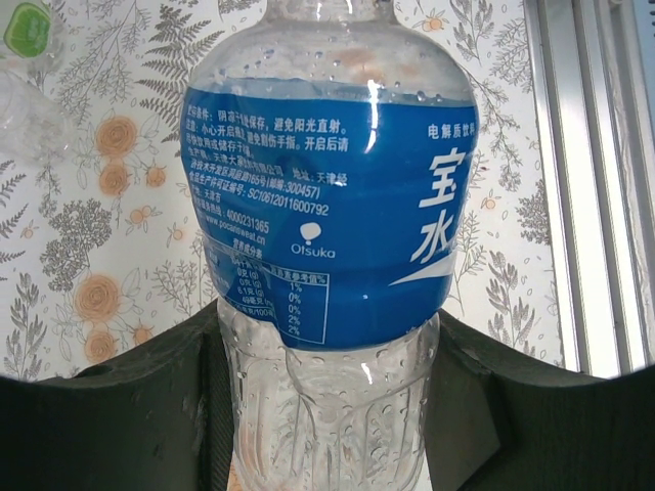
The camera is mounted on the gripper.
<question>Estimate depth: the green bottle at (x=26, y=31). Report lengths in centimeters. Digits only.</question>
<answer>34.1</answer>
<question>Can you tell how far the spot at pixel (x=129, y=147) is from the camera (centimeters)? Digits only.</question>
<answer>36.2</answer>
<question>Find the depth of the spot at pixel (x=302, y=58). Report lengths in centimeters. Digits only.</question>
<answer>6.6</answer>
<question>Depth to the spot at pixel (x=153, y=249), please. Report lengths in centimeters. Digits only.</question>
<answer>34.5</answer>
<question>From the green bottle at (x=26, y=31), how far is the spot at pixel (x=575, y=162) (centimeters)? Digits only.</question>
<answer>47.7</answer>
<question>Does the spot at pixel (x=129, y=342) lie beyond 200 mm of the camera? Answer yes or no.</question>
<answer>Yes.</answer>
